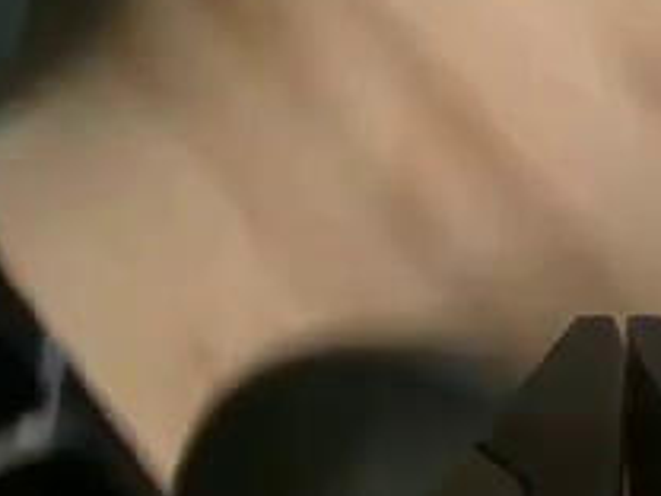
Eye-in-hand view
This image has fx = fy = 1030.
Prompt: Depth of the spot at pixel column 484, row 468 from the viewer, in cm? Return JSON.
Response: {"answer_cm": 7.2}

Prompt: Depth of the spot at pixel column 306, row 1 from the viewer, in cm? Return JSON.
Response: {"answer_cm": 35.0}

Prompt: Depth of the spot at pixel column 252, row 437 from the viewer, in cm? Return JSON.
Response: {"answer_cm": 32.1}

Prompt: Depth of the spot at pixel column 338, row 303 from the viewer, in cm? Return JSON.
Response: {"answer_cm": 36.6}

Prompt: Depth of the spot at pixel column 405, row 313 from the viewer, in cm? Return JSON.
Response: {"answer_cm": 35.2}

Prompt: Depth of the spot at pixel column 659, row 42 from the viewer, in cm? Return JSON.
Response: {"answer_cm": 28.4}

